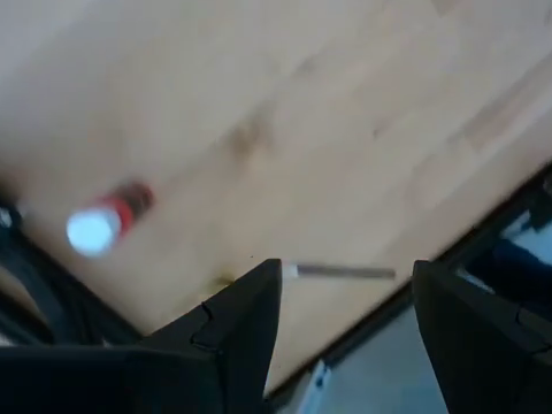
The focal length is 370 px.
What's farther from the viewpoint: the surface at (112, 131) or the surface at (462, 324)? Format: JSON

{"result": "surface at (112, 131)"}

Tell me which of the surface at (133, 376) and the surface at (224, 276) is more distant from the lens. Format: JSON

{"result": "surface at (224, 276)"}

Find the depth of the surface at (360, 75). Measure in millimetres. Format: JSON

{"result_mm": 332}

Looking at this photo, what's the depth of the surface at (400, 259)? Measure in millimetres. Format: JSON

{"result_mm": 378}

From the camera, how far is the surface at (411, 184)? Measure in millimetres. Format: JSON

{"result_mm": 359}

